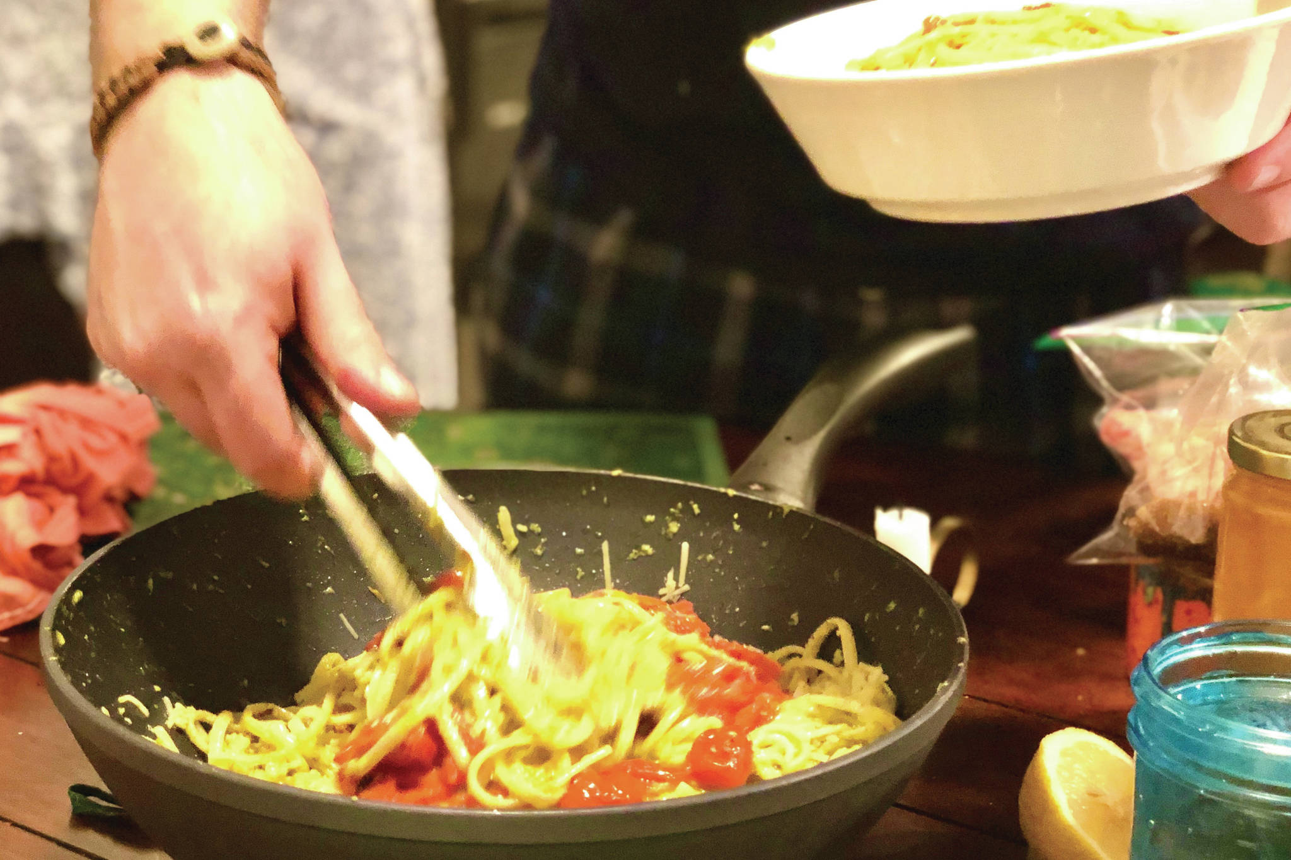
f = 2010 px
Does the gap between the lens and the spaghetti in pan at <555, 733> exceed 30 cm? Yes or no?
yes
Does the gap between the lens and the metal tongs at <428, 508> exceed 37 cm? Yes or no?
yes
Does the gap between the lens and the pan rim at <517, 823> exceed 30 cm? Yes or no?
yes
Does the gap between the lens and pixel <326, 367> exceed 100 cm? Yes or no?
no
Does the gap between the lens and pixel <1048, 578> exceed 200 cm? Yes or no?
no
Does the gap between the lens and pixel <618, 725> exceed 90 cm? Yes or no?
no
